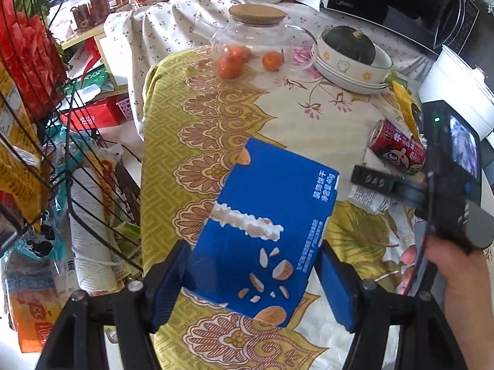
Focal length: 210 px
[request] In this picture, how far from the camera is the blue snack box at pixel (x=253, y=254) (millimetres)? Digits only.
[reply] 96
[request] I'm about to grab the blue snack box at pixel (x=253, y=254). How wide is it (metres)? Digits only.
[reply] 0.056
